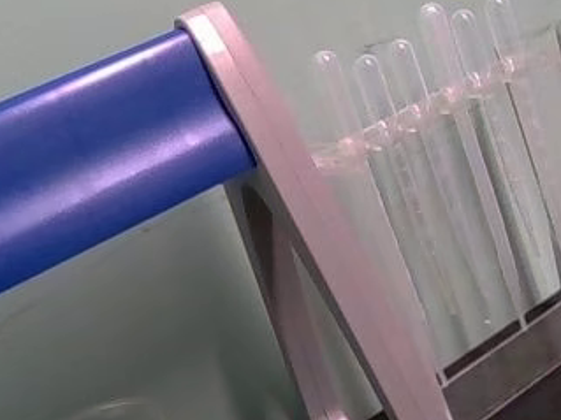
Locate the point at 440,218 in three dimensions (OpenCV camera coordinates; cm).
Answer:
(11.2, 0.6, 49.0)

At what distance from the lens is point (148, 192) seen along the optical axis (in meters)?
0.287

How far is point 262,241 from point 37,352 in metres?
0.151

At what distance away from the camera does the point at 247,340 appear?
0.476 m

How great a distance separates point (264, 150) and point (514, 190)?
10.79 inches

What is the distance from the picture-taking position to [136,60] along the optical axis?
0.292 m

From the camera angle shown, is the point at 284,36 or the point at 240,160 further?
the point at 284,36

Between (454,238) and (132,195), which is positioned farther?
(454,238)

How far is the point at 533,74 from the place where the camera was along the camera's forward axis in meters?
0.499

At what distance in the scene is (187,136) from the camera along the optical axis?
294 millimetres

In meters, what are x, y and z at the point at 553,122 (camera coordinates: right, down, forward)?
(0.199, -0.064, 0.507)

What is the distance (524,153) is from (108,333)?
0.318 m

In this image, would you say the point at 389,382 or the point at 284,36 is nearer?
the point at 389,382

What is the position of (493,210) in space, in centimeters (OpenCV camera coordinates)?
(15.4, 0.0, 50.4)

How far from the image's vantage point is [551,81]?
50.2 cm

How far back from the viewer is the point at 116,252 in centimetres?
42.7

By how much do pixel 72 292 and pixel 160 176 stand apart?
0.163 metres

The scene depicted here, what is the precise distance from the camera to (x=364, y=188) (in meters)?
0.434

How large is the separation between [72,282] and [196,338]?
0.091 meters

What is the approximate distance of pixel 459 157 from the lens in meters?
0.486

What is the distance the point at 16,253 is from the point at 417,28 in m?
0.343
